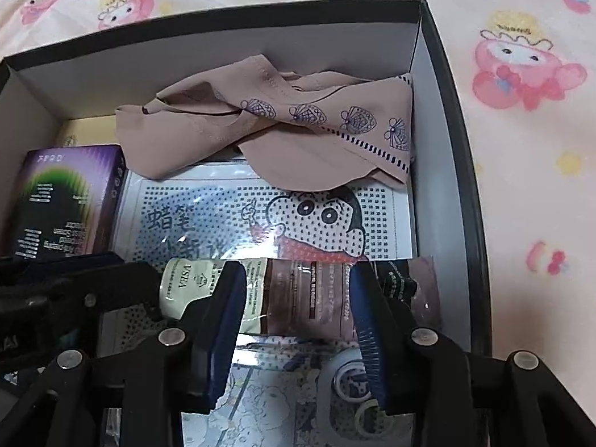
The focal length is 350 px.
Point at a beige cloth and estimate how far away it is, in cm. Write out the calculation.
Pixel: (321, 130)
Opposite edges: (259, 175), (268, 61)
Size in pixels = √((268 - 259)² + (175 - 61)²) = 114 px
Real size ≈ 6.5 cm
Depth = focal length × real size / size in pixels = 350 × 6.5 / 114 = 20.0 cm
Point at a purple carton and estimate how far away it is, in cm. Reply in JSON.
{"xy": [69, 189], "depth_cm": 20.0}
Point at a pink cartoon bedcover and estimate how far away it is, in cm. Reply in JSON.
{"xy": [555, 115], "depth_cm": 18.0}
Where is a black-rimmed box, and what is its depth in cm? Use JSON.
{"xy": [40, 89], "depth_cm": 21.4}
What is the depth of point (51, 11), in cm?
34.2
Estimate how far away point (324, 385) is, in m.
0.137
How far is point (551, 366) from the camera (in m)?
0.128
